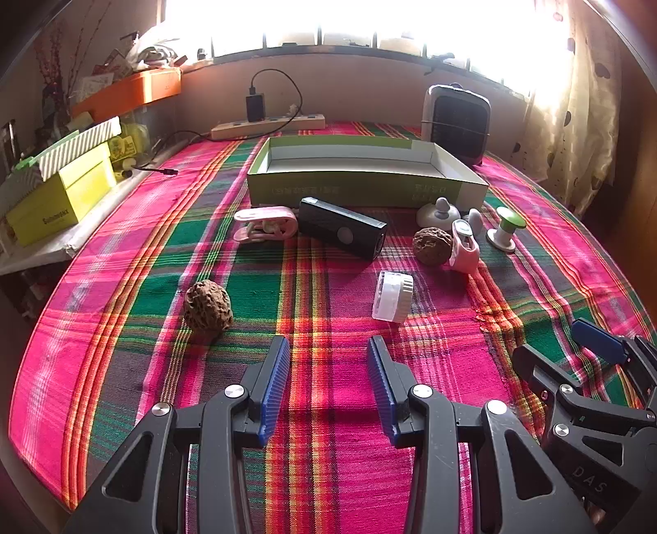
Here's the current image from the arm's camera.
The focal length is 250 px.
[request] With the pink clip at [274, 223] as reference, choose right or left: where is the green-capped spool in the image?
(A) right
(B) left
[reply] A
[request] Considering only width, is the pink clip too wide to pass between fingers opened to 6cm?
(A) Yes
(B) No
[reply] B
